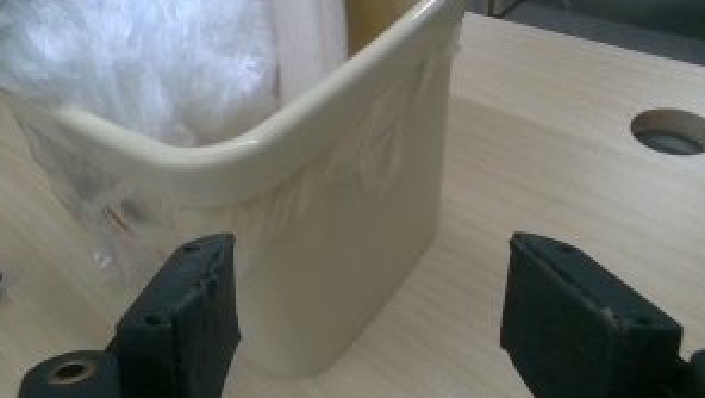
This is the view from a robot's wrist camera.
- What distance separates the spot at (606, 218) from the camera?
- 12.1 in
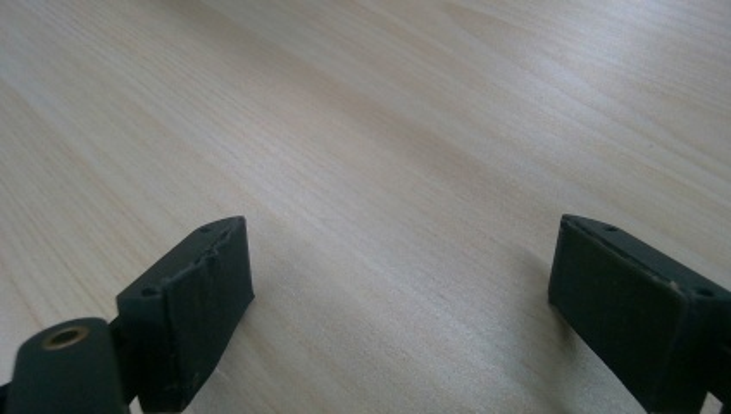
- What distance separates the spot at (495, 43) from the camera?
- 5.9 in
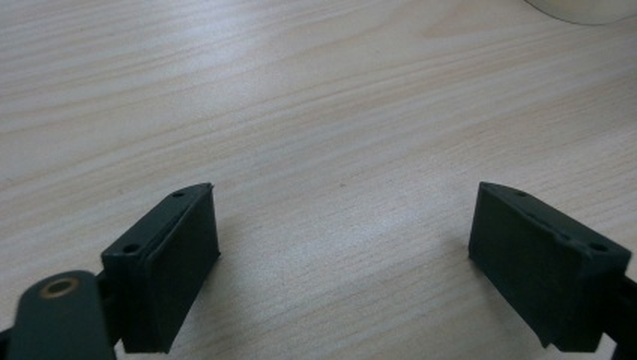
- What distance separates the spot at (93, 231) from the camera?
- 4.5 in
